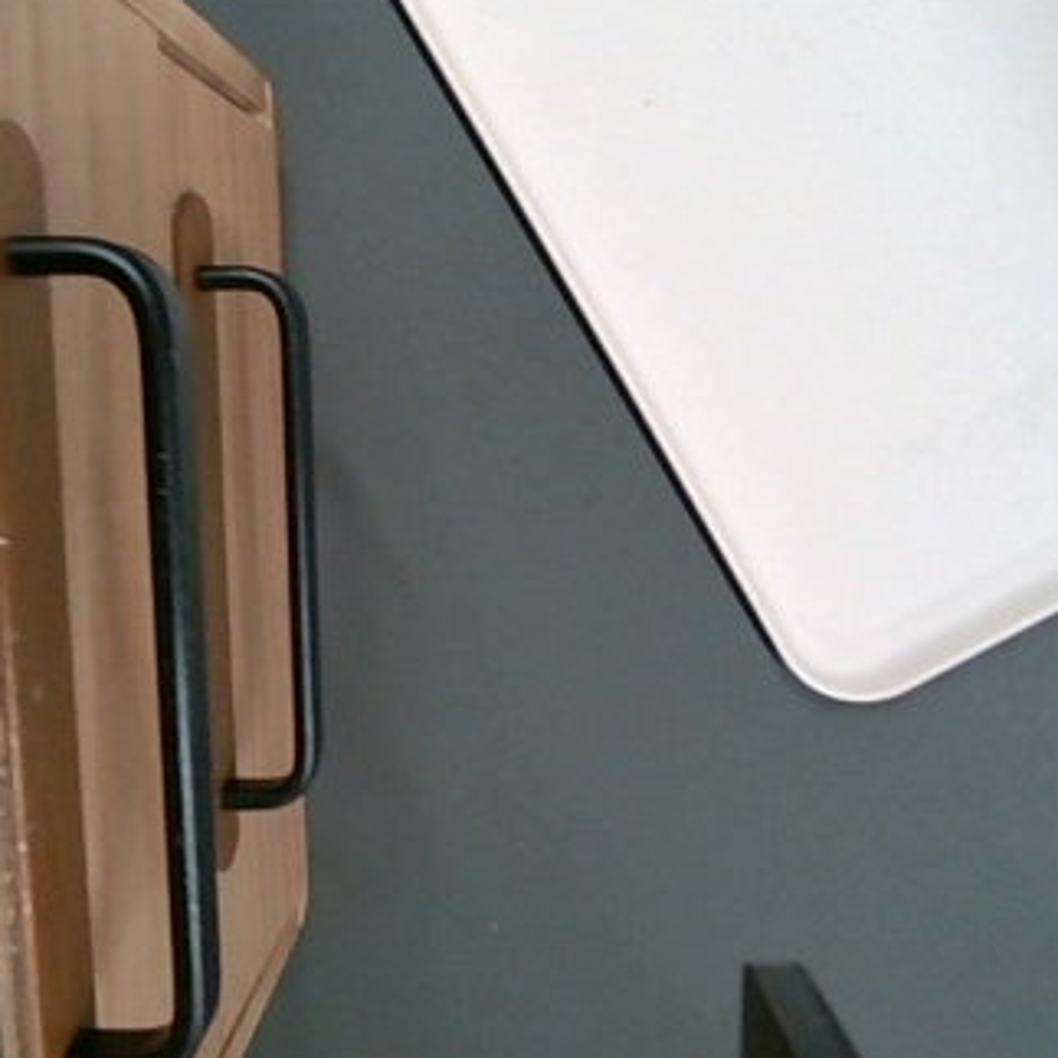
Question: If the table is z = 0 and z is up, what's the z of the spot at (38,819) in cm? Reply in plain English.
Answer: Measured up from the table, the spot at (38,819) is at 28.3 cm.

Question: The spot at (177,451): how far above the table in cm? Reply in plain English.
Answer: The spot at (177,451) is 27.5 cm above the table.

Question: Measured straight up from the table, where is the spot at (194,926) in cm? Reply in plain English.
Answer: The spot at (194,926) is 27.9 cm above the table.

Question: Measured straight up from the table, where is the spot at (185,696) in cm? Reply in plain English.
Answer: Measured up from the table, the spot at (185,696) is at 27.7 cm.

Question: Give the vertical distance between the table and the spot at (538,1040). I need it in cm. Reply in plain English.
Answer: Relative to the table, the height of the spot at (538,1040) is 0.0 cm.

